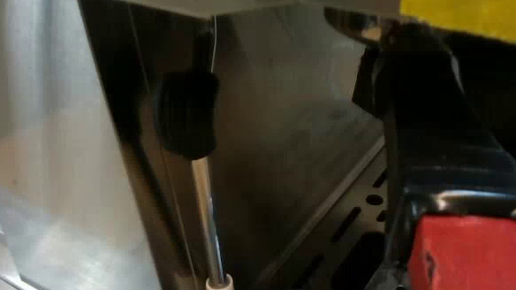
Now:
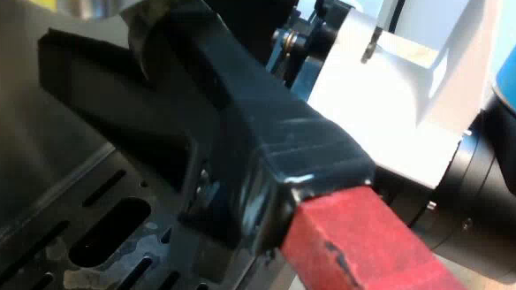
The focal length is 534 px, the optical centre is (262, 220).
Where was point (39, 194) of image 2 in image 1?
[294, 233]
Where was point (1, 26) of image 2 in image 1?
[284, 88]
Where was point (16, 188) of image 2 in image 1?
[281, 228]
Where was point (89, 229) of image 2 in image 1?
[341, 262]
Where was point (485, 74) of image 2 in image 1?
out of view
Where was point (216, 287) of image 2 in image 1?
out of view
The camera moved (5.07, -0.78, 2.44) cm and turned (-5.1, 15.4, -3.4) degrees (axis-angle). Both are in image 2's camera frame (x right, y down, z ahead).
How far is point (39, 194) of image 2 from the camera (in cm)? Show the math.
Match in image 1: (294, 233)
Lens distortion: small
With the camera's turn undone = (294, 233) rotated by (5.1, -15.4, 3.4) degrees = (149, 182)
Shift in x = 149 − 39 = 110 px
Pixels from centre = 149 − 262 = -113 px
Depth = (focal length × move right − pixels from centre × move ahead) ÷ shift = (534 × 5.07 − (-113) × 2.44) ÷ 110 = (2707.38 − (-275.72)) ÷ 110 = 2983.1 ÷ 110 = 27.1 cm
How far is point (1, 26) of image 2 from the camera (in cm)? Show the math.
Match in image 1: (284, 88)
Lens distortion: small
With the camera's turn undone = (284, 88) rotated by (5.1, -15.4, 3.4) degrees = (147, 29)
Shift in x = 147 − 1 = 146 px
Pixels from centre = 147 − 262 = -115 px
Depth = (focal length × move right − pixels from centre × move ahead) ÷ shift = (534 × 5.07 − (-115) × 2.44) ÷ 146 = (2707.38 − (-280.6)) ÷ 146 = 2987.98 ÷ 146 = 20.5 cm
